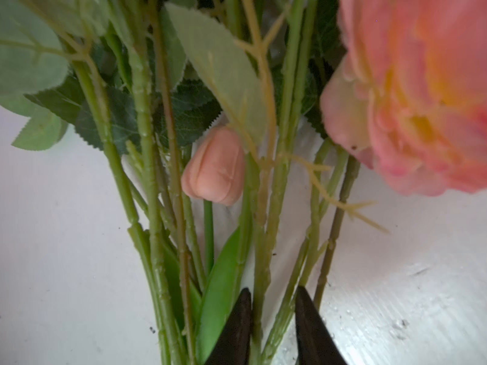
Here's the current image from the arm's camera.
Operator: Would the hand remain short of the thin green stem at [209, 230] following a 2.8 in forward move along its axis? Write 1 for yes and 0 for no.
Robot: 0
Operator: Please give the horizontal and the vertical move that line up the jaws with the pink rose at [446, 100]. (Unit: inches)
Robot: 1.6 in to the right / 3.2 in up
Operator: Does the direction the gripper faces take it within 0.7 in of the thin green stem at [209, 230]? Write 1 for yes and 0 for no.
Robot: 0
